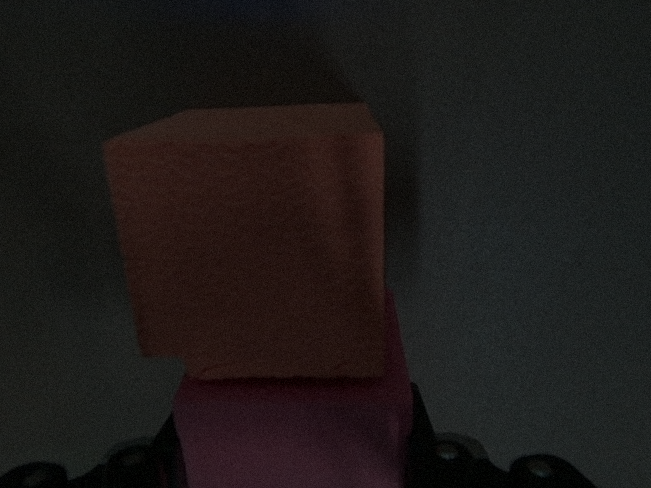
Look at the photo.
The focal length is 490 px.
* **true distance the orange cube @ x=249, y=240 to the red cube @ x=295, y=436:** 0.050 metres
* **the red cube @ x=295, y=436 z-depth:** 0.120 metres
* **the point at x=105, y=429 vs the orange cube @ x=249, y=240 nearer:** The orange cube @ x=249, y=240
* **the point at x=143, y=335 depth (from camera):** 0.116 metres
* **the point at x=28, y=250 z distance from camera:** 0.179 metres
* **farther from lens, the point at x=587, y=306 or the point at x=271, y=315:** The point at x=587, y=306
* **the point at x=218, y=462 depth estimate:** 0.122 metres
